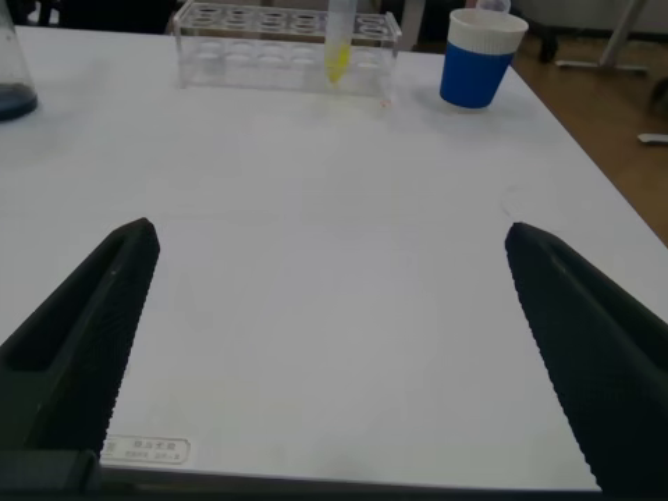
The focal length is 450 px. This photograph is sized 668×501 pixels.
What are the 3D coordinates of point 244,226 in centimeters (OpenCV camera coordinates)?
(-6.8, -1.8, 33.6)

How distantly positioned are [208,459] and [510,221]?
11.32 inches

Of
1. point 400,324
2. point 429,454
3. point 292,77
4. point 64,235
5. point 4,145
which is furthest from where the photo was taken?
point 292,77

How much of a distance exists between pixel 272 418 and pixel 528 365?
0.504 ft

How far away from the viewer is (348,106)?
50.1 cm

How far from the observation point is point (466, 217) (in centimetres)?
37.4

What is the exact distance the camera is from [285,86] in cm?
51.8

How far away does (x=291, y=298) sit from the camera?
0.29 metres

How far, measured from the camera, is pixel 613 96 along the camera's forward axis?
8.298 ft

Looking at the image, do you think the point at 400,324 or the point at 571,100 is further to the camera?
the point at 571,100

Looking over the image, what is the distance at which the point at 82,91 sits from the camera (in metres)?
0.47

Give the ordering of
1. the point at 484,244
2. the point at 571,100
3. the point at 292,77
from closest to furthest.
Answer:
the point at 484,244 → the point at 292,77 → the point at 571,100

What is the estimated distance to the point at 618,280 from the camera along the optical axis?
33.9 centimetres

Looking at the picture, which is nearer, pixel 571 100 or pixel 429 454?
pixel 429 454

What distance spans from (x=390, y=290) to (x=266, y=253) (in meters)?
0.09

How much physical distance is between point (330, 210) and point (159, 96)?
259 mm

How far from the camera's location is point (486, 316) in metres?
0.30

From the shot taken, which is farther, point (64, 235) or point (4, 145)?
point (4, 145)

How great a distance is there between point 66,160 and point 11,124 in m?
0.09

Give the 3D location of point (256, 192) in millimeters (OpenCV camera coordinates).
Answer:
(-64, -47, 369)

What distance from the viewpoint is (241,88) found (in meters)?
0.51

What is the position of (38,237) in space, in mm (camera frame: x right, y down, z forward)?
(-210, -10, 304)

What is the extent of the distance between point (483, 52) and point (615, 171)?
1.78 m
